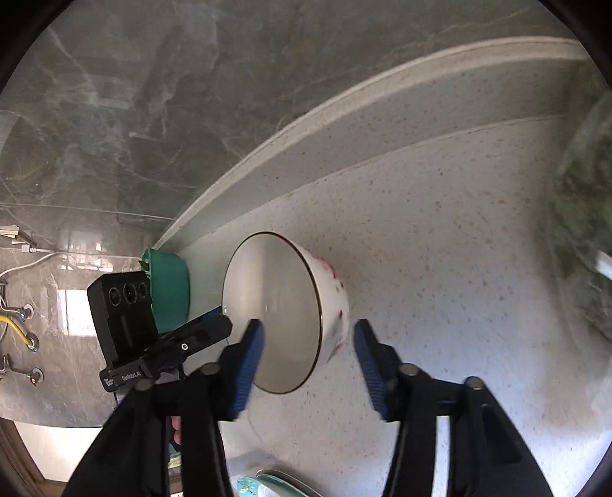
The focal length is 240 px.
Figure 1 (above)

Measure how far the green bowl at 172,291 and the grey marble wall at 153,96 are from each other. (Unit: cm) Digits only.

36.6

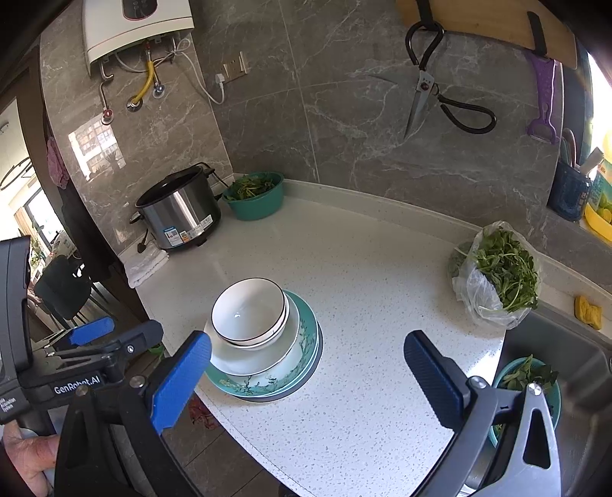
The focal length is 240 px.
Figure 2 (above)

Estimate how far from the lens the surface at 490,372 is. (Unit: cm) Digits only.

25.4

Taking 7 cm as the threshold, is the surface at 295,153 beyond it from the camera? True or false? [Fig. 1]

True.

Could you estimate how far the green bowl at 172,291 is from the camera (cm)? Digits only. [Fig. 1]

38.4

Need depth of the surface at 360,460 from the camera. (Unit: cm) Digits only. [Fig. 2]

22.1

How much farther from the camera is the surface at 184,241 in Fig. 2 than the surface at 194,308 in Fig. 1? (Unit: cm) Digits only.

21.0

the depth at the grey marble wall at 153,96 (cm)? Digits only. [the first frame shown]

9.1

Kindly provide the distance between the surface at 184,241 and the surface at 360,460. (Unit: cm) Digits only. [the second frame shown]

65.8

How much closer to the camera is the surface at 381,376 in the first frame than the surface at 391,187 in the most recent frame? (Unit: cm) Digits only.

43.3

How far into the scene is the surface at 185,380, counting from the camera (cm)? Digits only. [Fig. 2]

8.2

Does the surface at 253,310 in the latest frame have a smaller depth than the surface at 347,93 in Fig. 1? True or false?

False.

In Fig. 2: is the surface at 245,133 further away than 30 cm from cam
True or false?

True.

